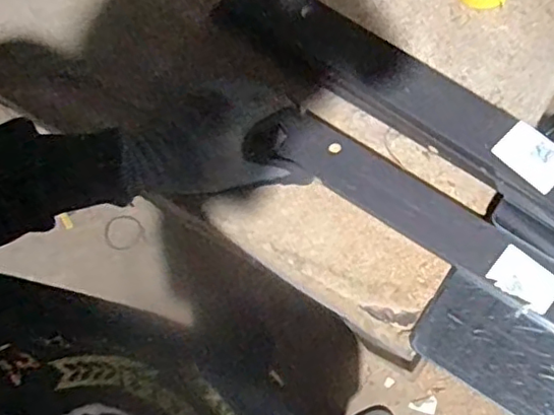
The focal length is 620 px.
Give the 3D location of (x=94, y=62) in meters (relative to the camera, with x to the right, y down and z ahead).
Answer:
(-0.189, -0.157, 0.722)

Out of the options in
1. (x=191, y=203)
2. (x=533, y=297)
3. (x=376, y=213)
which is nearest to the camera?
(x=533, y=297)

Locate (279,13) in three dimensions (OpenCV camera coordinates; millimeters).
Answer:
(5, -188, 610)

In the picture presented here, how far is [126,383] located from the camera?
0.35 meters

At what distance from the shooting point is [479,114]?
51.2 centimetres

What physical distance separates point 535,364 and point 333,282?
0.648ft

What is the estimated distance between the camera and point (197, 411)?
394mm

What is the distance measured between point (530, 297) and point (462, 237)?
0.08m

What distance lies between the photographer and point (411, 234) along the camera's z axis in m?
0.55

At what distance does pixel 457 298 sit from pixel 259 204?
0.21 meters

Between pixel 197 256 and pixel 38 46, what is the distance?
3.216 feet

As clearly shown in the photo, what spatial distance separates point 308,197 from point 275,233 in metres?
0.05

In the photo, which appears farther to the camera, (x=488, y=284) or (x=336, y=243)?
(x=336, y=243)

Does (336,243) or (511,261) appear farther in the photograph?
(336,243)

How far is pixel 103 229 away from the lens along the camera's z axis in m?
1.67

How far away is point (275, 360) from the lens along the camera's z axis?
1565 mm

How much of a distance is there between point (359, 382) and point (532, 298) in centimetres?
101.0

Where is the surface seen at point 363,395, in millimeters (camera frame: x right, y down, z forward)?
(208, 442, 1447)

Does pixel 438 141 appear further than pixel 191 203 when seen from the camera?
No

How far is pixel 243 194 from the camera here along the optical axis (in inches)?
24.65

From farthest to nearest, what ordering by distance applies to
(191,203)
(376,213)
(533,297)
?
(191,203)
(376,213)
(533,297)

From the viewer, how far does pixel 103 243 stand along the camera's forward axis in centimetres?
166.1

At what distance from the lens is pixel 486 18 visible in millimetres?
619
